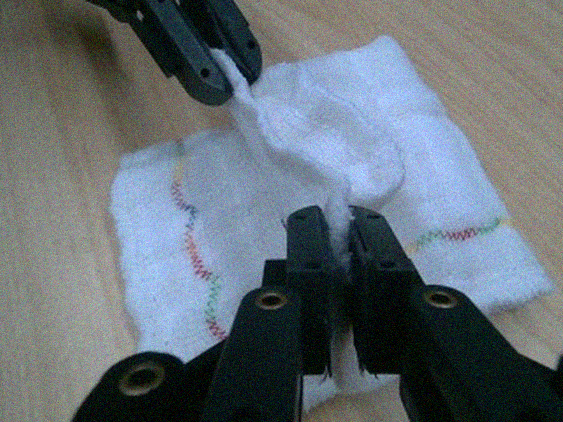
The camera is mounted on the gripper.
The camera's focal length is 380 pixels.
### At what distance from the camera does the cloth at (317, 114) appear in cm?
About 12.8 cm

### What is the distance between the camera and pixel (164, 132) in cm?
About 20.1 cm

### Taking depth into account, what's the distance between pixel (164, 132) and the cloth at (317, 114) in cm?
About 10.3 cm

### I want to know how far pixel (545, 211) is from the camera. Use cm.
About 17.6 cm

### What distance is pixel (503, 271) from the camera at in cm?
About 11.8 cm

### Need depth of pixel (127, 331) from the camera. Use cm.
About 14.7 cm

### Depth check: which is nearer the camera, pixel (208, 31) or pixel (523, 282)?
Pixel (523, 282)

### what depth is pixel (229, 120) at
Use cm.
About 20.4 cm

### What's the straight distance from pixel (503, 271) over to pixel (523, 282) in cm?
About 0.8 cm

